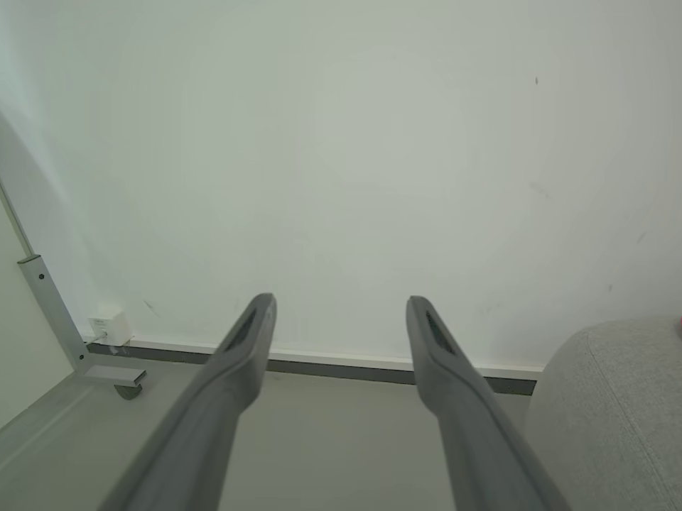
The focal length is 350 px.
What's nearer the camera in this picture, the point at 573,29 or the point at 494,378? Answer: The point at 573,29.
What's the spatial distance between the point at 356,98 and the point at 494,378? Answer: 61 cm.
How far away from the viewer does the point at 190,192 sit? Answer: 74 cm.
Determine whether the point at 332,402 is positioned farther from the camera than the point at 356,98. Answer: Yep.
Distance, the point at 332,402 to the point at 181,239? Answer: 51 cm.
